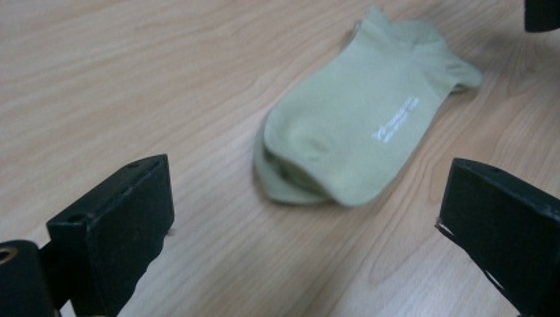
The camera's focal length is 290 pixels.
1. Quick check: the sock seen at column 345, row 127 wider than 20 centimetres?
no
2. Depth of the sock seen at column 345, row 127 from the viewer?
Roughly 0.18 metres from the viewpoint.
